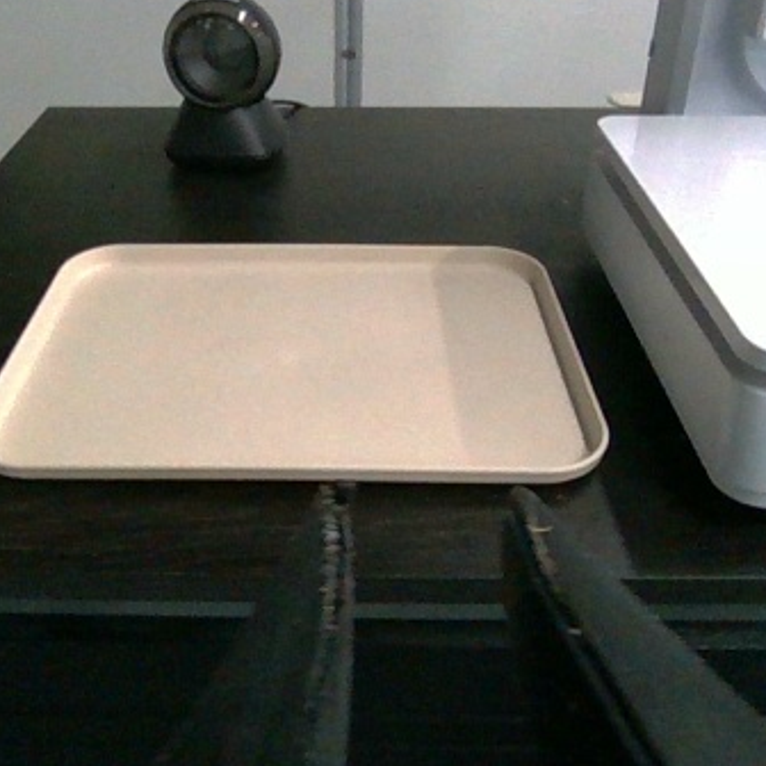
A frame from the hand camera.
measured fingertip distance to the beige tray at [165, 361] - 41.5 centimetres.
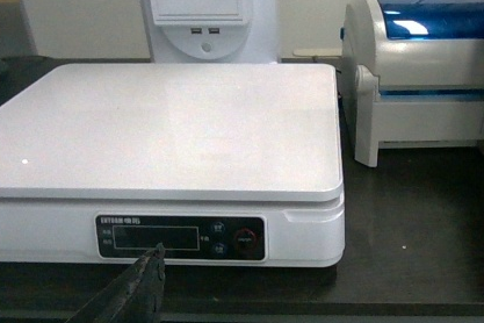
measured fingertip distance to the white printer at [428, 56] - 41.6 centimetres.
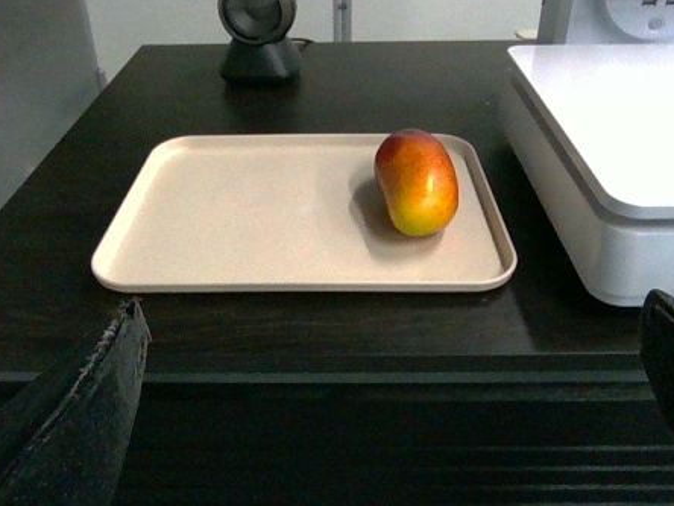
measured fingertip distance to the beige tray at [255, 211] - 40.6 centimetres.
